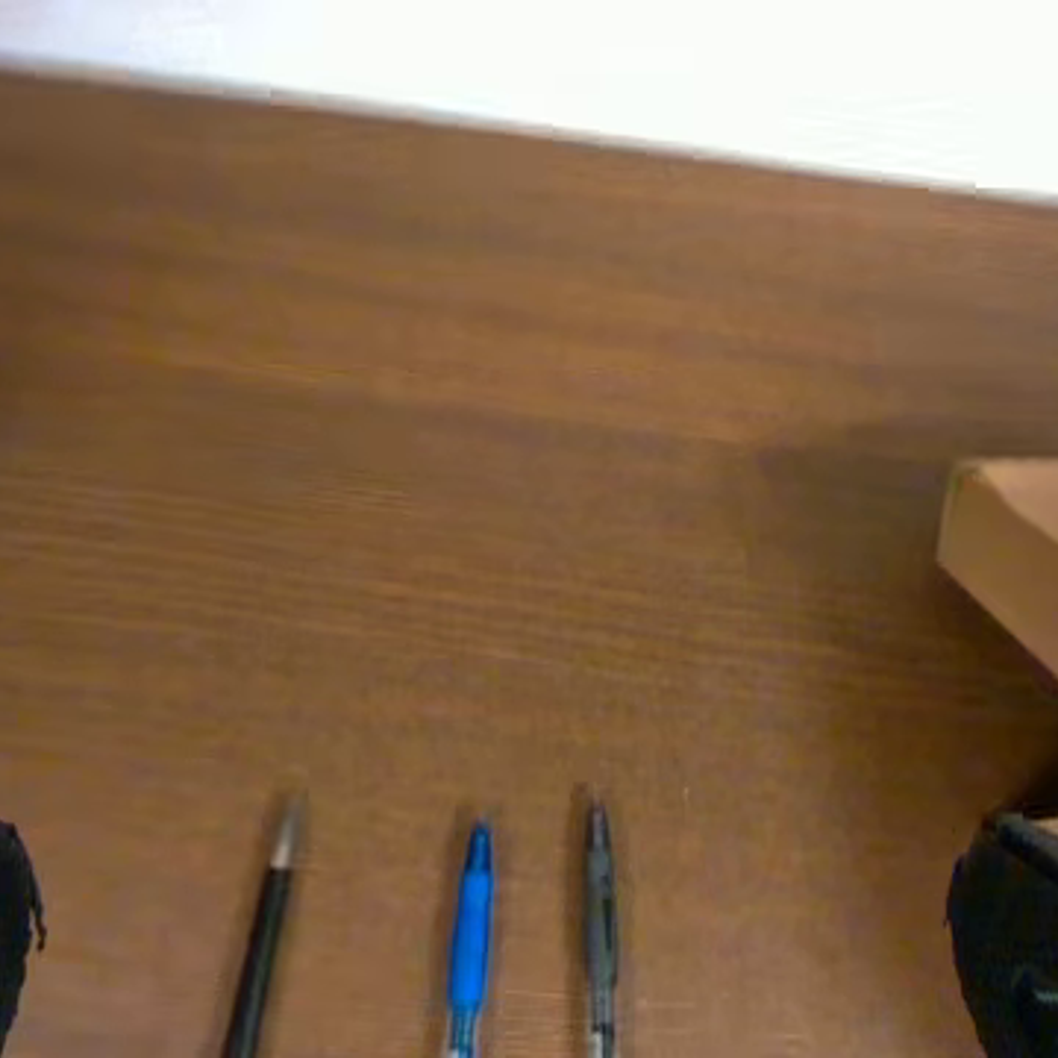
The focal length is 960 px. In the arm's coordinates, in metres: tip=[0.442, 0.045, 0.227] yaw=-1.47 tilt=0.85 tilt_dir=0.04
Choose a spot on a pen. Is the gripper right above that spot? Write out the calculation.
Pen: at (477, 880)
Going straight down, the gripper lands at: (458, 907)
Gap right in the image ≈ 0.006 m
Gap up in the image ≈ 0.008 m
Image right, in the arm's axes = (cos(yaw), sin(yaw)) = (cos(-1.47), sin(-1.47)) = (0.101, -0.995)
Image up, in the arm's axes = (-sin(yaw), cos(yaw)) = (0.995, 0.101)
Move = gap right × image right + gap up × image up = 0.006 × (0.101, -0.995) + 0.008 × (0.995, 0.101) = (0.009, -0.005) m
Target = tip + move = (0.442, 0.045) + (0.009, -0.005) = (0.451, 0.040) m
Length of the move = √(0.009² + (-0.005)²) = 0.010 m
Lined up (within 0.02 m)? 0.010 < 0.02, so yes
